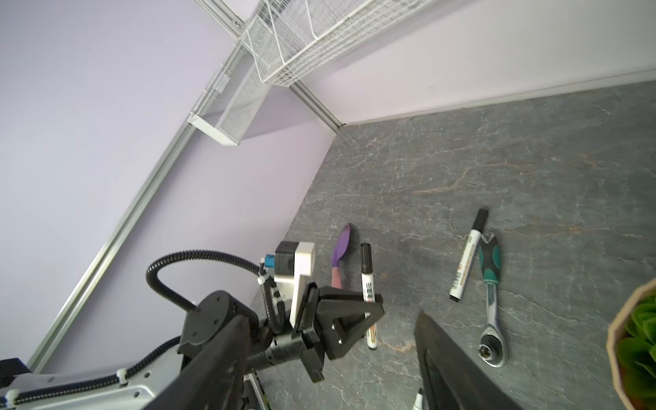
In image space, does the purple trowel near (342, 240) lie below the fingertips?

No.

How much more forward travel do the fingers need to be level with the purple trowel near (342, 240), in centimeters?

36.4 cm more.

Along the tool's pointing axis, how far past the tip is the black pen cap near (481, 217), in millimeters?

Approximately 240 mm.

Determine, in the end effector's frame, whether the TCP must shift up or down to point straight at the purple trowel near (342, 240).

It's down.

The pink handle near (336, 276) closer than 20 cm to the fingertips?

no

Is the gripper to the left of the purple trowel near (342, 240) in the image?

yes

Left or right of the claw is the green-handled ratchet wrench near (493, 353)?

The green-handled ratchet wrench near (493, 353)? right.

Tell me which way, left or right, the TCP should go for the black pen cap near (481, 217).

Right, no doubt.

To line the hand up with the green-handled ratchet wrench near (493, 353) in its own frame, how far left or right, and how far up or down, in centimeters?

Go 18.4 cm right and 17.5 cm down.

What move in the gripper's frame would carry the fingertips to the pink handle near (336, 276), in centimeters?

It's 1.1 cm right, 26.4 cm down and 30.2 cm forward in the gripper's frame.

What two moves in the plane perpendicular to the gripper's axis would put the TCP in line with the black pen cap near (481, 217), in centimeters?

Go 22.8 cm right and 9.0 cm down.

